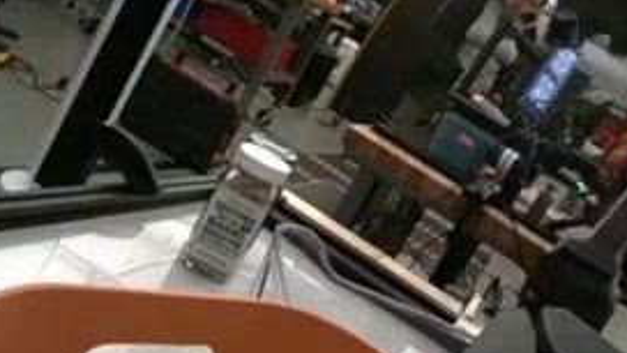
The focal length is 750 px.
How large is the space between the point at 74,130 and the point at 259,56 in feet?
7.097

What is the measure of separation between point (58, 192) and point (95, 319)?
0.392m

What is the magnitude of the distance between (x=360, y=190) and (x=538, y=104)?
156.3 cm

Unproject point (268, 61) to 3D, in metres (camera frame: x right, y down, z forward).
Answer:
(-0.244, -0.692, 4.714)

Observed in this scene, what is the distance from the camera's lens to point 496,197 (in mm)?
1819

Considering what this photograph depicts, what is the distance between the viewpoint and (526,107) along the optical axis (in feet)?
10.533

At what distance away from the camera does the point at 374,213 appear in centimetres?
199.4

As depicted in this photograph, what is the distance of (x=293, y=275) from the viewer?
72.2 cm

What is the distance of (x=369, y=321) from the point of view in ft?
2.315

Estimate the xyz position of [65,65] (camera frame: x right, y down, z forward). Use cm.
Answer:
(-122.5, -55.7, 417.8)

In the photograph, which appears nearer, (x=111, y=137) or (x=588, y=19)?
(x=588, y=19)

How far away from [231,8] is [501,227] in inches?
132.94

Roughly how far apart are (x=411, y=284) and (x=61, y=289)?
0.614 m

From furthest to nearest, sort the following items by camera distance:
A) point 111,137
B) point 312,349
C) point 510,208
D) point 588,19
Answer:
point 510,208 > point 111,137 > point 588,19 > point 312,349

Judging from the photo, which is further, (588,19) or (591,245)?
(591,245)

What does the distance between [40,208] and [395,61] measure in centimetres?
452.5

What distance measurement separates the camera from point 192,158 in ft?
12.450

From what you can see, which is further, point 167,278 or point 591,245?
point 591,245

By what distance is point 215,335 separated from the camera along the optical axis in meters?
0.287

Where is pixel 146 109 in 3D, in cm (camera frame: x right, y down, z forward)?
(-76.5, -31.2, 381.4)

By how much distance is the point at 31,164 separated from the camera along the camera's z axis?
2.950 m

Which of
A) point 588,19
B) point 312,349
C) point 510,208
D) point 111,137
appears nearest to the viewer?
point 312,349

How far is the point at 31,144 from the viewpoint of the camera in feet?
10.268
